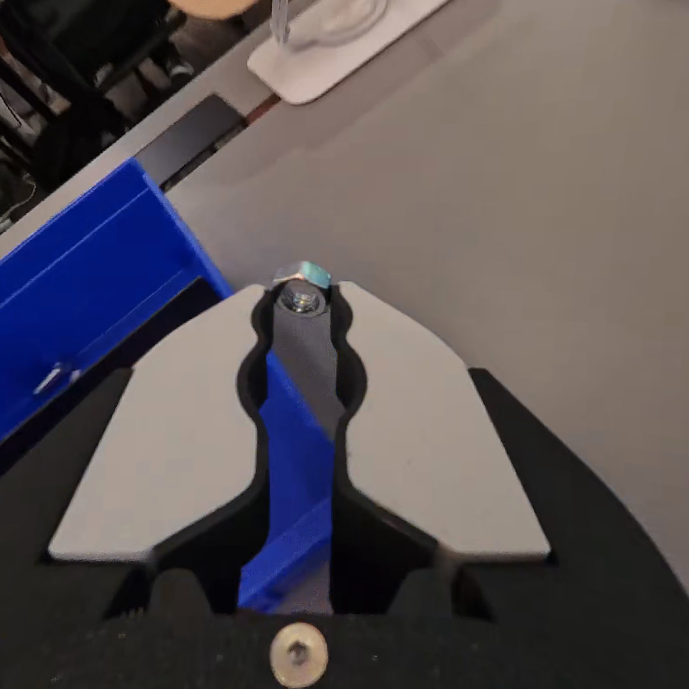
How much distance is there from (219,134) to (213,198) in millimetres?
104

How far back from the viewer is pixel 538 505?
2.84 inches

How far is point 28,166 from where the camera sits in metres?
2.122

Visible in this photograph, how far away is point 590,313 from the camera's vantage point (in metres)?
0.274

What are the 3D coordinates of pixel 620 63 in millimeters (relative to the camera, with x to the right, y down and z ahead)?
(196, -203, 351)

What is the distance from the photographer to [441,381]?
94 millimetres

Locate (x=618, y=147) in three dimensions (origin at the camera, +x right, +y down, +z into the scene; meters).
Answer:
(0.175, -0.128, 0.318)

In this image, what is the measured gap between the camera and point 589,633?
59 millimetres

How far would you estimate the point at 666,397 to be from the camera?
242 mm

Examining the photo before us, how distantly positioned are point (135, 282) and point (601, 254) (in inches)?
13.55

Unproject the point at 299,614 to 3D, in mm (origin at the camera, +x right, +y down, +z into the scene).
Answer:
(-5, 30, 54)

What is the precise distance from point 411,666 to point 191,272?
15.53 inches

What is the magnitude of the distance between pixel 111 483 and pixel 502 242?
29.3cm

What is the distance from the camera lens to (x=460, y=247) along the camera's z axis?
324 millimetres

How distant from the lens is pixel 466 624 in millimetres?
54

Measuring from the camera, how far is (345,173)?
0.401 meters
